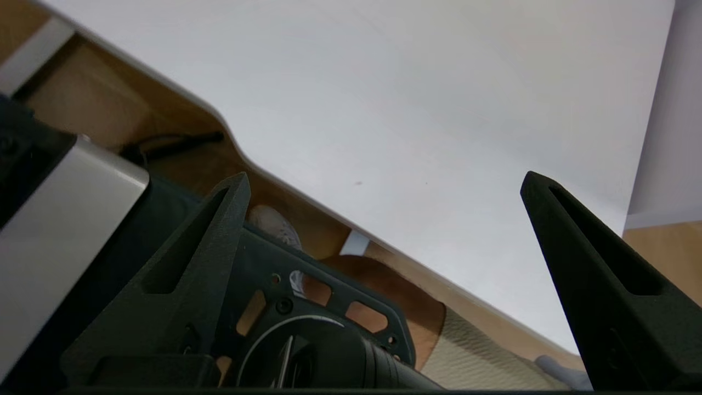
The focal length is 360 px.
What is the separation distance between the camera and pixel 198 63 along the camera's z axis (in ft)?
1.015

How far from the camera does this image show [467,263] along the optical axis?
34.7 centimetres

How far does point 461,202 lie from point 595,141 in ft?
0.706

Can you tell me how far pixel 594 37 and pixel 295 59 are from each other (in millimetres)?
411

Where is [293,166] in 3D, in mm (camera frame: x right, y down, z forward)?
(-52, -29, 315)

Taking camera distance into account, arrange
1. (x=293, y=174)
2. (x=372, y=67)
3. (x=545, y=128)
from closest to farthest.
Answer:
(x=293, y=174)
(x=372, y=67)
(x=545, y=128)

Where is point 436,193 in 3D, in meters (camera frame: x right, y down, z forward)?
(0.084, -0.005, 0.353)

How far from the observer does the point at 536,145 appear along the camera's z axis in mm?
404

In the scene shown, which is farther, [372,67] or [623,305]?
[372,67]

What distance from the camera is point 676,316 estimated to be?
0.238ft

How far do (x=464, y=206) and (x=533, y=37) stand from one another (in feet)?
0.815

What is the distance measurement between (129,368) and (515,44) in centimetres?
48.6

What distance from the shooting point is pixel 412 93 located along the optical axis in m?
0.368

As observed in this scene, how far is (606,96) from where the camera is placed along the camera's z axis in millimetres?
456

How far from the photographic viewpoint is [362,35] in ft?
1.197

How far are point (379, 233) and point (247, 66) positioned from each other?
0.194 m

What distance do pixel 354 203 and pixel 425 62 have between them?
179 mm

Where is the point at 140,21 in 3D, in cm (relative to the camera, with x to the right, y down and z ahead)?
(-18.2, -15.3, 30.3)

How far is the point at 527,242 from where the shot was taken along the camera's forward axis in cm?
37.2

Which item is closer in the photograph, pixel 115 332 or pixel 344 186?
pixel 115 332

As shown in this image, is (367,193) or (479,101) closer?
(367,193)

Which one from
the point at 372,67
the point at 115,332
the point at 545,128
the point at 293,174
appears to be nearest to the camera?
the point at 115,332

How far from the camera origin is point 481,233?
358 millimetres
